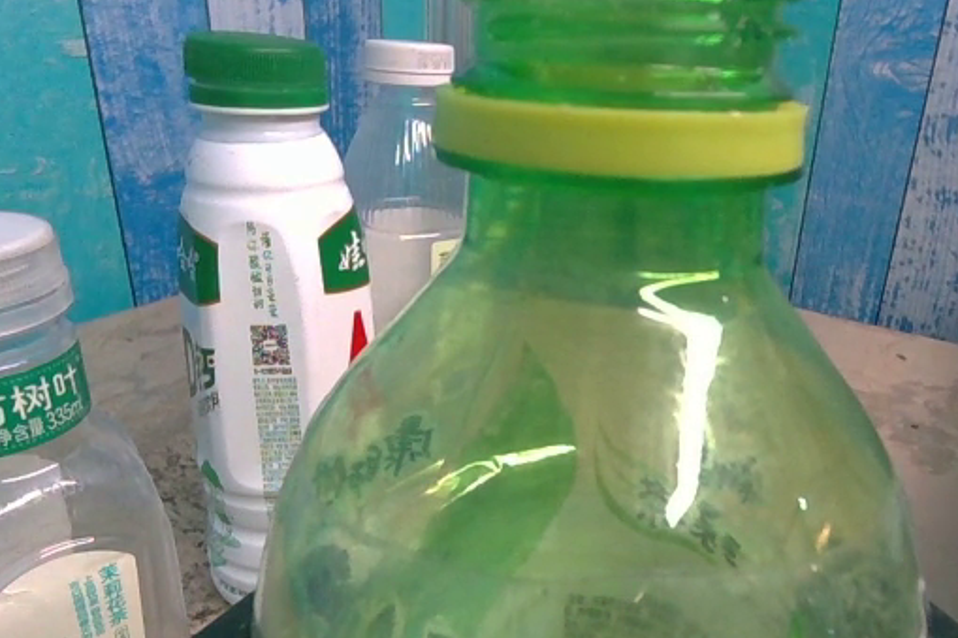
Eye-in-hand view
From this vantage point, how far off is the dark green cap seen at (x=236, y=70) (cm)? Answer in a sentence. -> The distance from the camera to the dark green cap seen at (x=236, y=70) is 20.9 centimetres.
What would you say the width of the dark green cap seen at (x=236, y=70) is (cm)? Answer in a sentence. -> For the dark green cap seen at (x=236, y=70), the width is 2.2 centimetres.
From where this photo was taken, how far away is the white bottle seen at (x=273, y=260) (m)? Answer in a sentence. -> In this image, the depth of the white bottle seen at (x=273, y=260) is roughly 0.222 metres.
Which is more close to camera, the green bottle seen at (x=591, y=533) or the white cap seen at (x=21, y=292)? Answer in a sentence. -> Measured from the camera, the closer of the green bottle seen at (x=591, y=533) and the white cap seen at (x=21, y=292) is the green bottle.
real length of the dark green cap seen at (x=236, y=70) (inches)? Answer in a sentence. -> End to end, the dark green cap seen at (x=236, y=70) spans about 1.5 inches.
